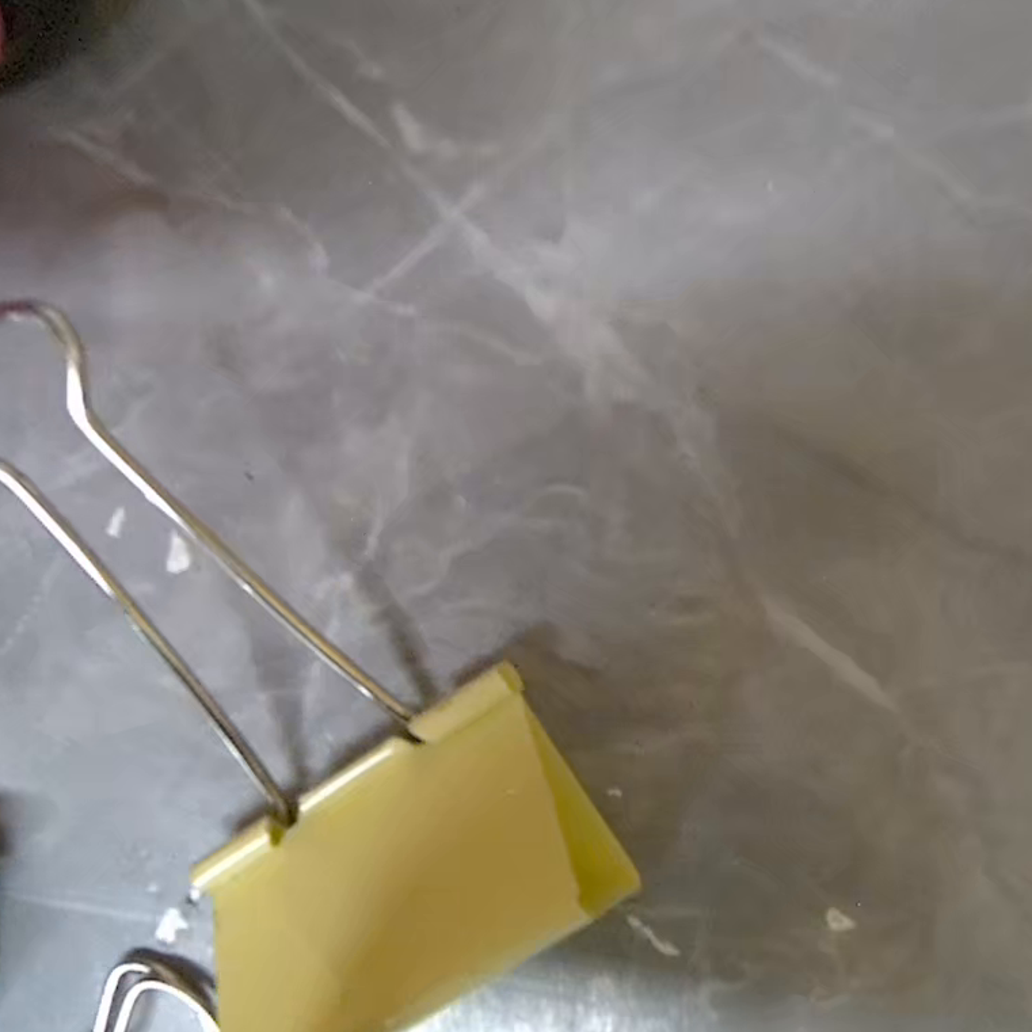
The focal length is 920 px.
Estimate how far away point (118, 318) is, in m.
0.123
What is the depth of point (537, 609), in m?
0.120
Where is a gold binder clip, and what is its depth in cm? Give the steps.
Pixel: (398, 882)
Edge pixels: (36, 303), (445, 1004)
Apparent size = sqrt((445 - 36)**2 + (1004 - 303)**2) = 812 px
Real size ~ 10.2 cm
Distance = focal length * real size / apparent size = 920 * 10.2 / 812 = 11.6 cm
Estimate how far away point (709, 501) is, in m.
0.116
